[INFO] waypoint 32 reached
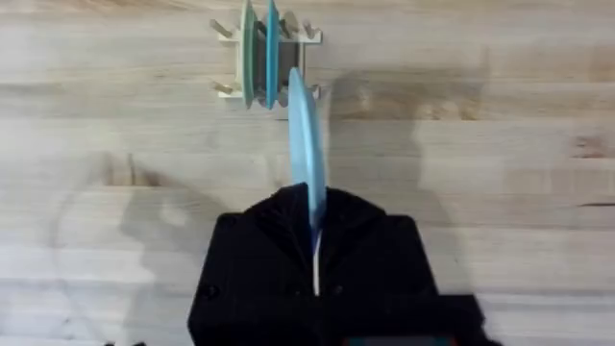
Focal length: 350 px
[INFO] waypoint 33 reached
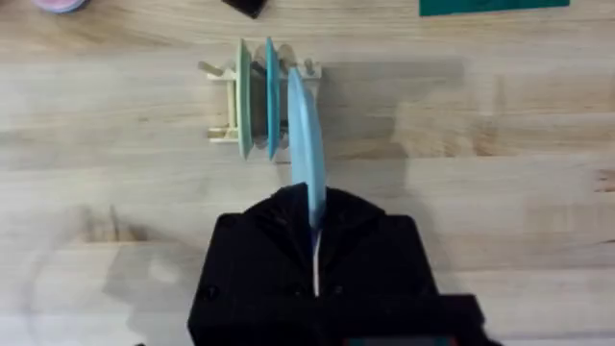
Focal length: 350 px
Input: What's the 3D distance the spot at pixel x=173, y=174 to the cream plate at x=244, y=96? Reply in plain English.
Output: Looks like 171 millimeters.
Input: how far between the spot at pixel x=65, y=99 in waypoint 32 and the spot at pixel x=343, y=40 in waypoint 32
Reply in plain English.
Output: Roughly 378 millimeters.
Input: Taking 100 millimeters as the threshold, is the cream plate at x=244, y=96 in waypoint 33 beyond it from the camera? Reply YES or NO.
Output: YES
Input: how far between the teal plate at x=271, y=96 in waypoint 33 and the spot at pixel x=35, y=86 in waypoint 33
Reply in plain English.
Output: Roughly 317 millimeters in a straight line.
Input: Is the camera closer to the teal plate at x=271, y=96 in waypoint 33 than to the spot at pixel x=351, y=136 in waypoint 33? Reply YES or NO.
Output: YES
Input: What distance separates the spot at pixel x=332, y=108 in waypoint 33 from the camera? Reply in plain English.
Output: Maybe 402 millimeters.
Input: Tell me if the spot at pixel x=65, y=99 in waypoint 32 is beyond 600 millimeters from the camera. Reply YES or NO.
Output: NO
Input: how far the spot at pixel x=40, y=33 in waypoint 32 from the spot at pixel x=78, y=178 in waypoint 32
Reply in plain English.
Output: Roughly 198 millimeters.
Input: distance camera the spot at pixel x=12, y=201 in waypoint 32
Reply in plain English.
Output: About 494 millimeters from the camera.
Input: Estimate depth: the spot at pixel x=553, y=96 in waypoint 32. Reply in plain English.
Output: 423 millimeters or so.
